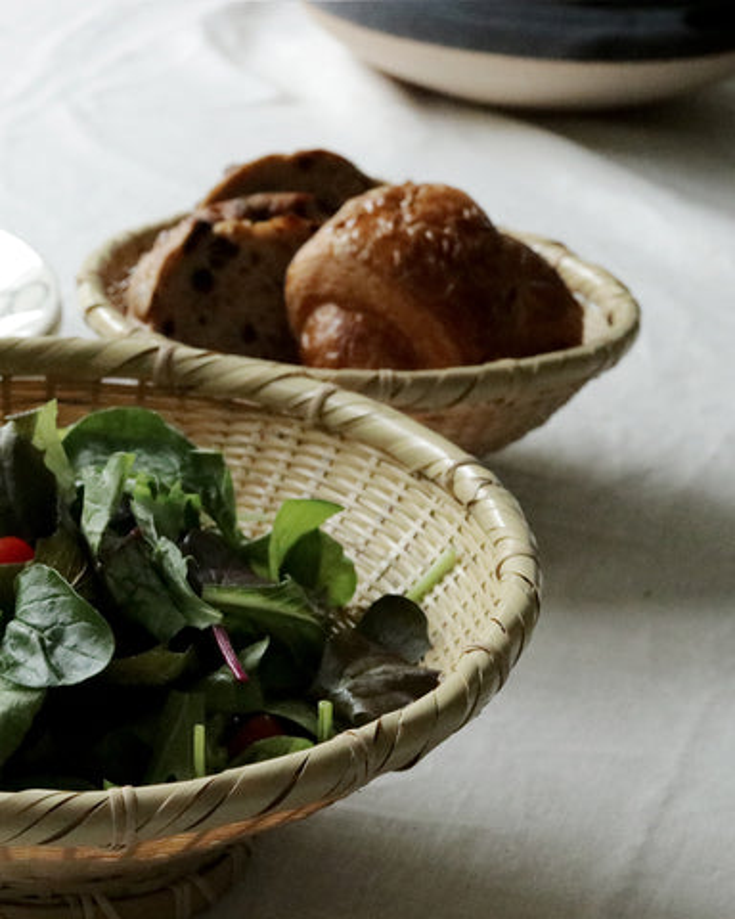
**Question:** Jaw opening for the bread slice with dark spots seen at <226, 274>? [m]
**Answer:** That'd be about 0.075 m.

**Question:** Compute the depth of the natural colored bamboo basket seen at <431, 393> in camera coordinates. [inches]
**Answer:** It's about 36.4 in away.

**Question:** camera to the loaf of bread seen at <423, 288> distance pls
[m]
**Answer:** About 0.976 m.

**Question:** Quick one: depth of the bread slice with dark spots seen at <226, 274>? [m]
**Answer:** The bread slice with dark spots seen at <226, 274> sits about 1.012 m away.

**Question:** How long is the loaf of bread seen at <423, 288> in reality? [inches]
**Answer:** Maybe 4.8 in.

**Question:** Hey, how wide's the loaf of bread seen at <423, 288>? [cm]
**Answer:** It's about 7.6 cm across.

